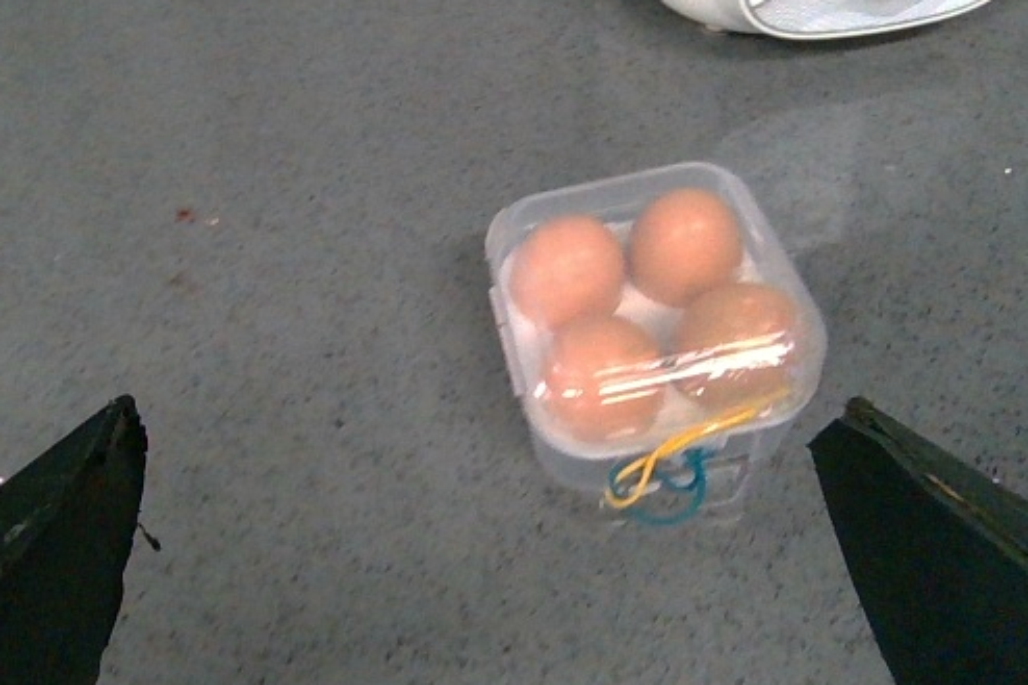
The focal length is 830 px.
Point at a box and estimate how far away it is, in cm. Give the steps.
Pixel: (706, 444)
Edges: (513, 381), (818, 314)
Apparent size = √((818 - 513)² + (381 - 314)²) = 312 px
Real size ≈ 9.9 cm
Depth = focal length · real size / apparent size = 830 · 9.9 / 312 = 26.3 cm
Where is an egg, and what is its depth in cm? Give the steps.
Pixel: (683, 250)
Edges: (631, 275), (733, 214)
Apparent size = √((733 - 631)² + (275 - 214)²) = 119 px
Real size ≈ 4.3 cm
Depth = focal length · real size / apparent size = 830 · 4.3 / 119 = 30.0 cm
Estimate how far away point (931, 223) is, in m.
0.354
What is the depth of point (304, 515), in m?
0.305
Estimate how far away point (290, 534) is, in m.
0.301
